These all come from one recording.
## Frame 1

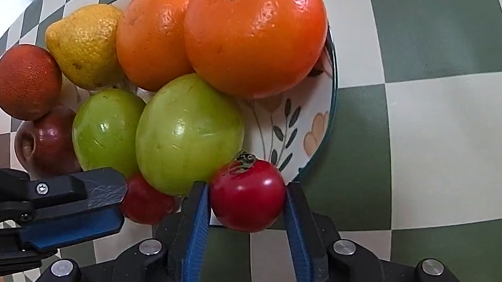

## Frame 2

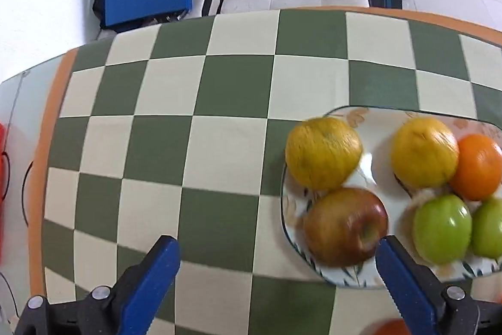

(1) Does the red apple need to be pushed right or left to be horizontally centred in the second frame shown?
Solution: left
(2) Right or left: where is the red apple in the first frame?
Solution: left
